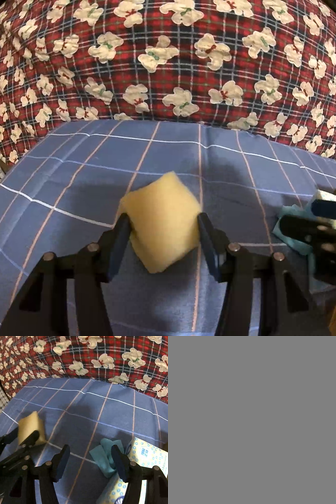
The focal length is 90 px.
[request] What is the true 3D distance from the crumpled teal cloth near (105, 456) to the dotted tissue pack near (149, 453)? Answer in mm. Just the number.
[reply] 75
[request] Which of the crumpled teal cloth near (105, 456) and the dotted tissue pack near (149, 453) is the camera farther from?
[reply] crumpled teal cloth
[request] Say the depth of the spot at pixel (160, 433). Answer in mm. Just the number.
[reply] 163
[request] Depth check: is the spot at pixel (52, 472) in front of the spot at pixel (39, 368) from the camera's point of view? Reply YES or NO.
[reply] YES
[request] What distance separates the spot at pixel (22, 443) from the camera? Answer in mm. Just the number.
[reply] 109
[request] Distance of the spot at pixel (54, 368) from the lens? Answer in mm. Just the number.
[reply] 315
